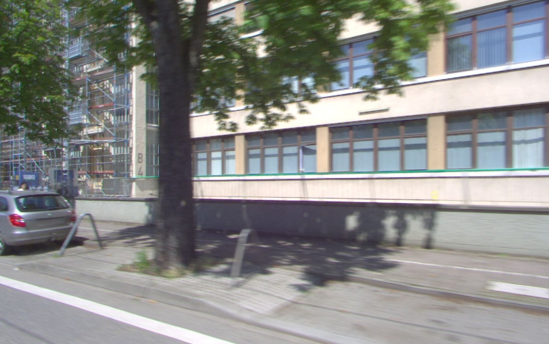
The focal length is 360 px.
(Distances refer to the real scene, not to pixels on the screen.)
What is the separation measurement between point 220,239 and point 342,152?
11.2 metres

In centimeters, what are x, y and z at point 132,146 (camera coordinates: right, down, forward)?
(-895, -154, 2343)

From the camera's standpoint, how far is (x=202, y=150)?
2496 cm

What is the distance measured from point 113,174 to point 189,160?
20.8 metres

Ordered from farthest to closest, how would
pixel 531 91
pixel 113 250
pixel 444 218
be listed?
pixel 531 91 > pixel 113 250 > pixel 444 218

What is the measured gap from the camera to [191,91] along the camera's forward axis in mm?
6656

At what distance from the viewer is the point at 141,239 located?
9.93 metres

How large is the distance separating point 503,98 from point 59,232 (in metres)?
16.5

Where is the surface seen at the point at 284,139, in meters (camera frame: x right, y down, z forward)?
(0.63, -1.85, 21.46)

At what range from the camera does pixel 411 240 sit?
793cm

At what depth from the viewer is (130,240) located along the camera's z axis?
9.65 m

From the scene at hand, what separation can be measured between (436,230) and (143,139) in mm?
20371

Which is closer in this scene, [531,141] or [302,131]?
[531,141]

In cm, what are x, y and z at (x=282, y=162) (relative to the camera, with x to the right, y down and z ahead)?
(50, -53, 2153)

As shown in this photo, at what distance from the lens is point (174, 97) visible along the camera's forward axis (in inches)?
251

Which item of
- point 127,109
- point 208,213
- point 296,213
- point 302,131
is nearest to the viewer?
point 296,213

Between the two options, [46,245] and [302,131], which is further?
[302,131]

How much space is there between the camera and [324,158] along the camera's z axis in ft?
63.6

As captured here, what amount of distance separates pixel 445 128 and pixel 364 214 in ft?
32.0

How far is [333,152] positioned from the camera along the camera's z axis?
19.6m

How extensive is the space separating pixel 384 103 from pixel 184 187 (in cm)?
1362

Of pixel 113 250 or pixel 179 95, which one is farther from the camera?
pixel 113 250

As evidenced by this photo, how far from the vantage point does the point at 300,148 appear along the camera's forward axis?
20531 mm
